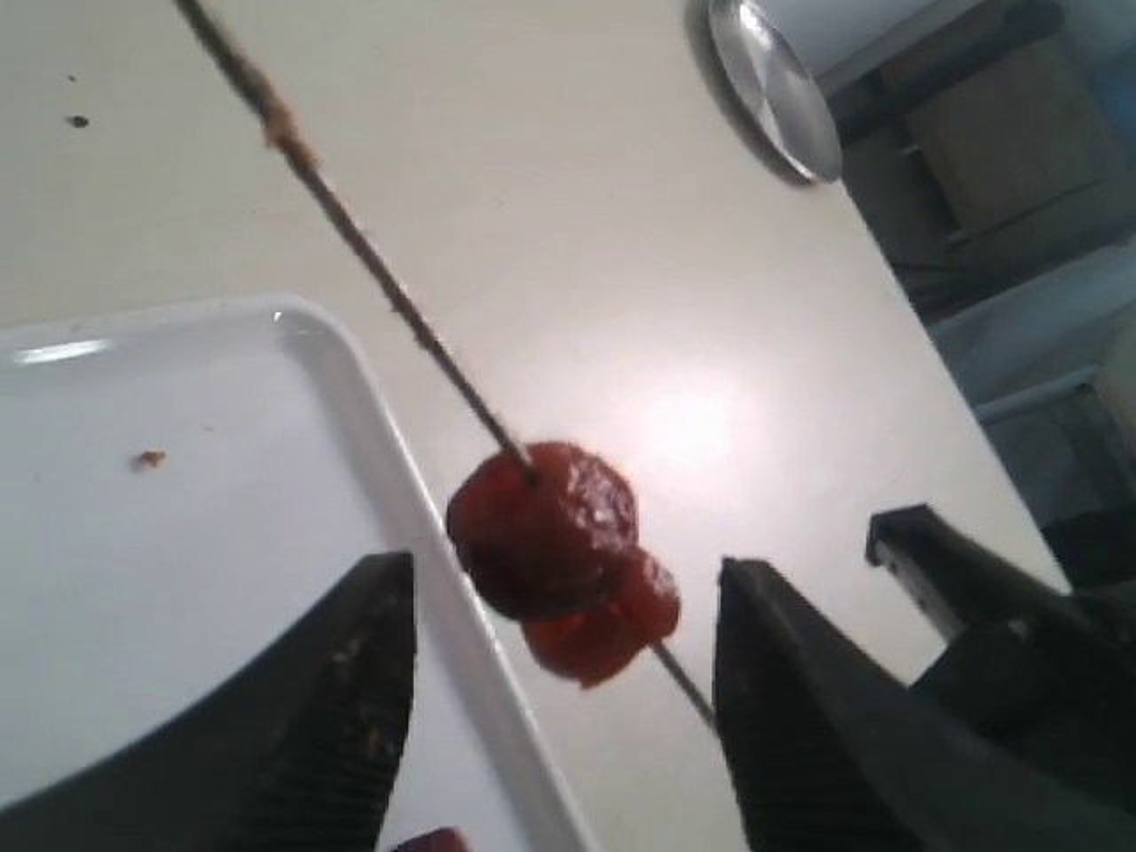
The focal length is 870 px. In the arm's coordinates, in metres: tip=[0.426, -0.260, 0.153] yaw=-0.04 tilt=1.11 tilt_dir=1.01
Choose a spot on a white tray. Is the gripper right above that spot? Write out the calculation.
White tray: at (148, 581)
Going straight down, the gripper lands at: (100, 752)
Error right in the picture ≈ 0.001 m
Error up in the picture ≈ 0.044 m
Picture right, in the arm's axes = (cos(yaw), sin(yaw)) = (cos(-0.04), sin(-0.04)) = (0.999, -0.040)
Picture up, in the arm's axes = (-sin(yaw), cos(yaw)) = (0.040, 0.999)
Move = error right × picture right + error up × picture up = 0.001 × (0.999, -0.040) + 0.044 × (0.040, 0.999) = (0.003, 0.044) m
Target = tip + move = (0.426, -0.260) + (0.003, 0.044) = (0.429, -0.216) m
Length of the move = √(0.003² + 0.044²) = 0.044 m
Lined up (within 0.02 m)? 0.044 ≥ 0.02, so no
